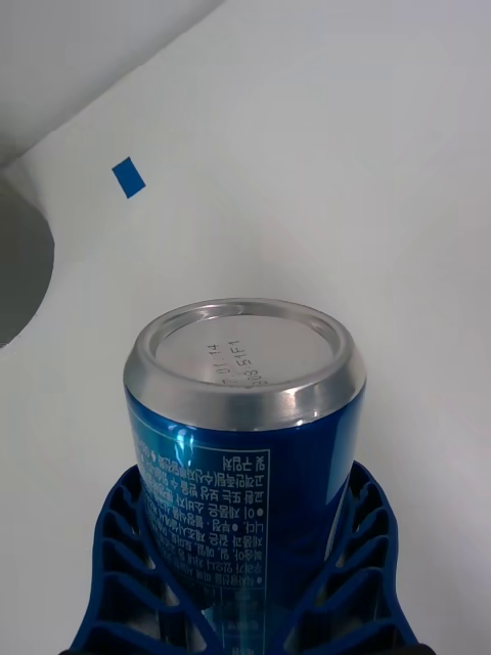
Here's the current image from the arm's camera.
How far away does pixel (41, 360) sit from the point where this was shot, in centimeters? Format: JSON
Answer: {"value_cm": 31.4}
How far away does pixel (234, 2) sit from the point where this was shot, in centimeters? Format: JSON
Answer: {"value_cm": 35.4}
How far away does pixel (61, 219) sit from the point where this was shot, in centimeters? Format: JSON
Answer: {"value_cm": 34.4}
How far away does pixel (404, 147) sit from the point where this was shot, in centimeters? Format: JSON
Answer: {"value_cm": 27.9}
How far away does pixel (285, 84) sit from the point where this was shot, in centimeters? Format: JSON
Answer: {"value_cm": 31.8}
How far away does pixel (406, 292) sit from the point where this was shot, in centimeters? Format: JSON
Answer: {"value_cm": 25.5}
